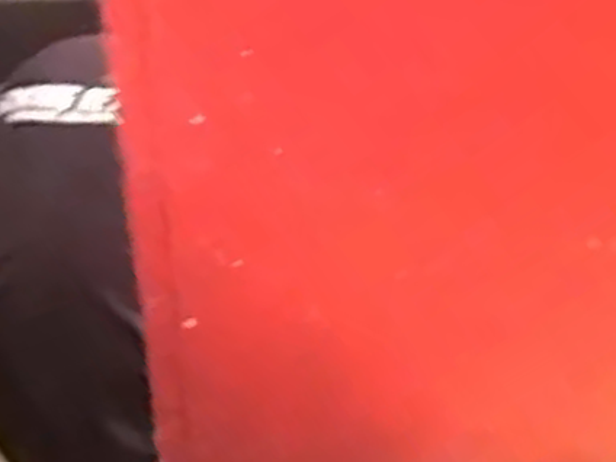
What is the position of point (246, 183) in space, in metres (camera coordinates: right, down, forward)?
(-0.048, -0.037, 0.859)

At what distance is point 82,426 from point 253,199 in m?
0.35

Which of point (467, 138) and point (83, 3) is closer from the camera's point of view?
point (467, 138)

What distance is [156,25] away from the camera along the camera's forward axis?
2.617ft

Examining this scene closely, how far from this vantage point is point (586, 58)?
768mm

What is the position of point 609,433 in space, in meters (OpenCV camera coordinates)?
(0.263, 0.177, 0.937)

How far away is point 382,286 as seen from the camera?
88.6 centimetres

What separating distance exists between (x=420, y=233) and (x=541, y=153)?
11.8 centimetres

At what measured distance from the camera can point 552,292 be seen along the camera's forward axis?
87.4 centimetres

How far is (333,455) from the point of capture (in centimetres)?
96.9

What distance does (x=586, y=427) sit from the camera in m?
0.94

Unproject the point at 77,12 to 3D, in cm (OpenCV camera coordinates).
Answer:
(-32.9, -31.3, 156.4)

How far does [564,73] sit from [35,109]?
60.6 centimetres

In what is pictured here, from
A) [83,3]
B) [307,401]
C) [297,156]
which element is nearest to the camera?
[297,156]

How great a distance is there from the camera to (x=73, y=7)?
1551 millimetres

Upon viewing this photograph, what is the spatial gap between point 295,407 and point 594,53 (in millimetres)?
397

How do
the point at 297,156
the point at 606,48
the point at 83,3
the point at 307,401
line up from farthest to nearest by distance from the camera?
the point at 83,3 → the point at 307,401 → the point at 297,156 → the point at 606,48

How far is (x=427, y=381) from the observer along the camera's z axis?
922 millimetres

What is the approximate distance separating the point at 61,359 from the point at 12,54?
0.67 meters

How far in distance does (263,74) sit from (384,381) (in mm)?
285

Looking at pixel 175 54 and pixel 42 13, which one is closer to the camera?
pixel 175 54

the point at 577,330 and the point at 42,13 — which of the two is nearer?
the point at 577,330

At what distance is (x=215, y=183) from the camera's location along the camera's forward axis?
0.86 m
